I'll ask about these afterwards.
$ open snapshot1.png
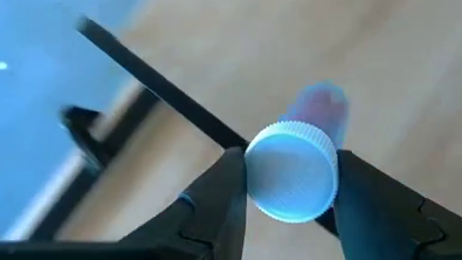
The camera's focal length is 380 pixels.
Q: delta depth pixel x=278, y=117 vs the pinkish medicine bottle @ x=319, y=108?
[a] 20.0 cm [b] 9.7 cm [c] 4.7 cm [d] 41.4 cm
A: [b] 9.7 cm
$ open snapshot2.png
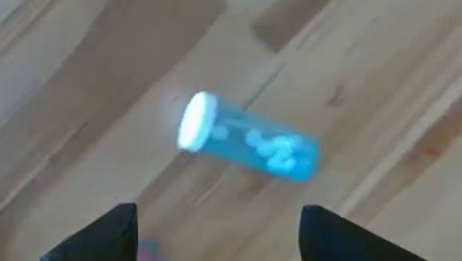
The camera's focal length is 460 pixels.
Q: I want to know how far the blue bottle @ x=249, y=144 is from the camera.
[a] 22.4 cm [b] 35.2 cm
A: [a] 22.4 cm
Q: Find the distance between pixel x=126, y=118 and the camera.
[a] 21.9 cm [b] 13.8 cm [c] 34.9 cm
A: [a] 21.9 cm
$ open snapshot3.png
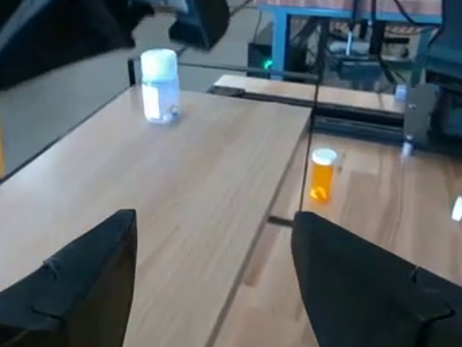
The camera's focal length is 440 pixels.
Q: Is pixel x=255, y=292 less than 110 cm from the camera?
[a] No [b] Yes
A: [b] Yes
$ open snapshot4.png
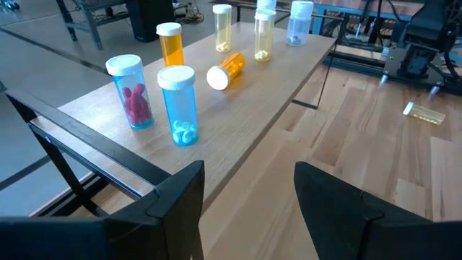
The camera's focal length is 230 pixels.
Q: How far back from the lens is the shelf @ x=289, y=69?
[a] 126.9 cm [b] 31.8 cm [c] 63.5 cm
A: [b] 31.8 cm
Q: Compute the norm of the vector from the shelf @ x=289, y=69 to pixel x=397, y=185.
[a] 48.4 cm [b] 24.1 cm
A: [b] 24.1 cm
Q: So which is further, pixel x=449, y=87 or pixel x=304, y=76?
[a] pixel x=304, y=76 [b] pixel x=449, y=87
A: [b] pixel x=449, y=87
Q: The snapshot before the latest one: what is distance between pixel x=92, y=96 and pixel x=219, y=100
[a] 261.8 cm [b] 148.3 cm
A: [a] 261.8 cm
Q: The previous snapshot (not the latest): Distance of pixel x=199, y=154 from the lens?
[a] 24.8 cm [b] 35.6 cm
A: [b] 35.6 cm
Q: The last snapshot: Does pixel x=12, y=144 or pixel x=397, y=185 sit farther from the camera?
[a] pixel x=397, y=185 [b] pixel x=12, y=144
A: [b] pixel x=12, y=144
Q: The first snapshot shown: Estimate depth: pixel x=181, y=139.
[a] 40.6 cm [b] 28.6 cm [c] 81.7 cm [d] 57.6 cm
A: [a] 40.6 cm
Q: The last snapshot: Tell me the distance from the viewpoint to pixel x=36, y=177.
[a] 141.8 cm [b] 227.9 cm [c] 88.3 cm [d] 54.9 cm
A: [a] 141.8 cm
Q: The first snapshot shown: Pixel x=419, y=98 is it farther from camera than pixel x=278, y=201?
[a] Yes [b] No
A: [a] Yes
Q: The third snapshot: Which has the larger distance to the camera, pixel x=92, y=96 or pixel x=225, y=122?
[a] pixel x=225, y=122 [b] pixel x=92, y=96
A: [b] pixel x=92, y=96
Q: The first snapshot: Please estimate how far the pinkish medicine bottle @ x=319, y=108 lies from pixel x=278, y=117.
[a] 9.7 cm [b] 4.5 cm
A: [a] 9.7 cm
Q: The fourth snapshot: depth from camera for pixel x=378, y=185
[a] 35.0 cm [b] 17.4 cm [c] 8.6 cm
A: [a] 35.0 cm
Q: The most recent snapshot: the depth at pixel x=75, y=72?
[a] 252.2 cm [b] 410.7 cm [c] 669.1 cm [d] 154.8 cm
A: [a] 252.2 cm
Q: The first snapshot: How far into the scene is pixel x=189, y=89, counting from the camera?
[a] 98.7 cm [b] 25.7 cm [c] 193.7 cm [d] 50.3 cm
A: [b] 25.7 cm
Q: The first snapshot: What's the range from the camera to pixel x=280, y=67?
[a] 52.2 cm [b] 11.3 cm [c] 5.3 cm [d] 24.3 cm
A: [d] 24.3 cm
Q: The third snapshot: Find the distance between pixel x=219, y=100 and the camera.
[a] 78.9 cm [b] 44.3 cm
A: [b] 44.3 cm
